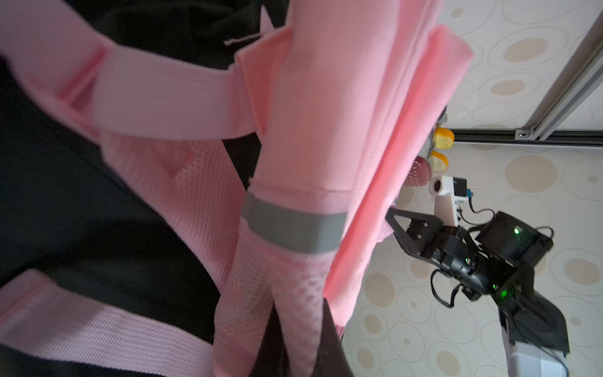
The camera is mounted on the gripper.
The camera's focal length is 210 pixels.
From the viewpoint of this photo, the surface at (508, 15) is 14.1 inches away.
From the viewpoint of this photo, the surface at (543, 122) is 21.2 inches away.
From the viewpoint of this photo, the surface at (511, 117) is 23.3 inches away.
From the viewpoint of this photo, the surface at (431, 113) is 3.5 inches away.
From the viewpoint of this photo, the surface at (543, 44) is 15.3 inches away.
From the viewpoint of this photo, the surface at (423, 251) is 13.2 inches away.
